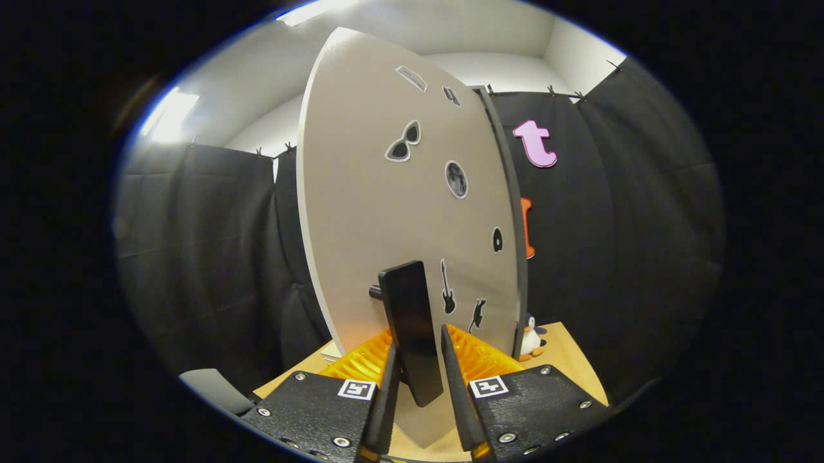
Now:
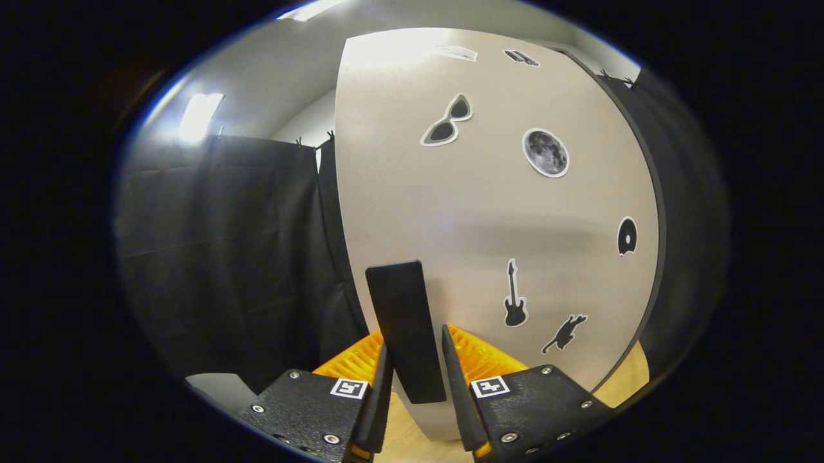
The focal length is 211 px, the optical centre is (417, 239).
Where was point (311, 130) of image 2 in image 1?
[266, 141]
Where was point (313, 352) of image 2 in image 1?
[275, 347]
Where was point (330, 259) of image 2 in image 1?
[284, 262]
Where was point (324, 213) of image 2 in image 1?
[278, 219]
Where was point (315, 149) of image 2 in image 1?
[273, 159]
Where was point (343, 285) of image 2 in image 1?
[297, 286]
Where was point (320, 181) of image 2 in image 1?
[277, 190]
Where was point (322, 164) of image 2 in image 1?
[278, 174]
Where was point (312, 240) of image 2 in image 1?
[268, 245]
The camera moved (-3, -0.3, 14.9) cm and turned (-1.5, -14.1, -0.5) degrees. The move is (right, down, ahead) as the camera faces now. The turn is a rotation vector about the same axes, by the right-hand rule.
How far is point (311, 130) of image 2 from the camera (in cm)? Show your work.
Same point in image 1: (266, 141)
Lens distortion: too large to triangulate
Depth ~ 111.5 cm
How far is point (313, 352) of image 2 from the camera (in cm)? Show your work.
Same point in image 1: (275, 347)
Lens distortion: too large to triangulate
Depth ~ 83.0 cm
